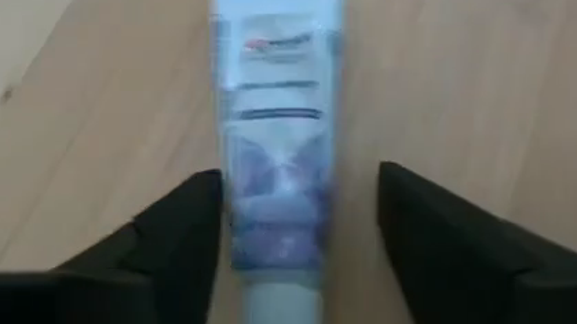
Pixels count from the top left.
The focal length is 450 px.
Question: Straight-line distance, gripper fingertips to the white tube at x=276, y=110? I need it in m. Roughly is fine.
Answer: 0.02 m.

